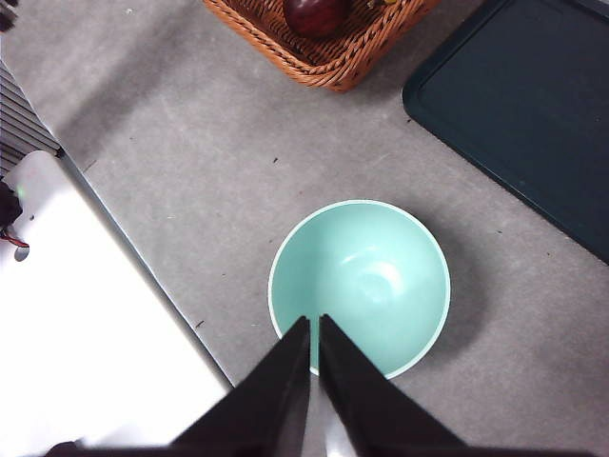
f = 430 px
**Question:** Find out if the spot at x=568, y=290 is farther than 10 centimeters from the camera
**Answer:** yes

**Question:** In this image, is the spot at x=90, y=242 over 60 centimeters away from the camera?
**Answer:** no

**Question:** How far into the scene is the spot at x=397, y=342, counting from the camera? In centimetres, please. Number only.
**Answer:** 30.5

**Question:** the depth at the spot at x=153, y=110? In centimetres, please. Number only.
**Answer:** 45.4

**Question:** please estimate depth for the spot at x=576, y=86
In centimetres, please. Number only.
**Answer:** 32.7

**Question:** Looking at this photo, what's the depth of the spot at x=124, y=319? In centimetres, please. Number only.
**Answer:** 38.3

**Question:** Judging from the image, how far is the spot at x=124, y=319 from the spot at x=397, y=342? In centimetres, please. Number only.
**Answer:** 24.0

